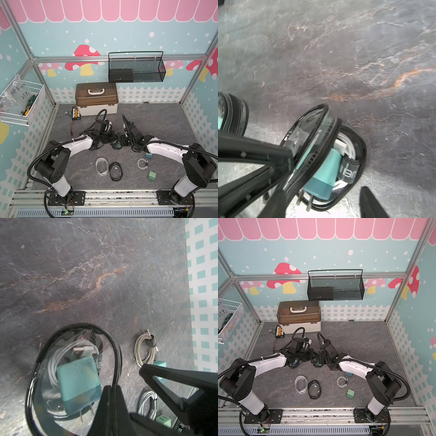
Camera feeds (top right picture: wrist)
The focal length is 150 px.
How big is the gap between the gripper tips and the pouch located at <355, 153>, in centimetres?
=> 7.6 centimetres
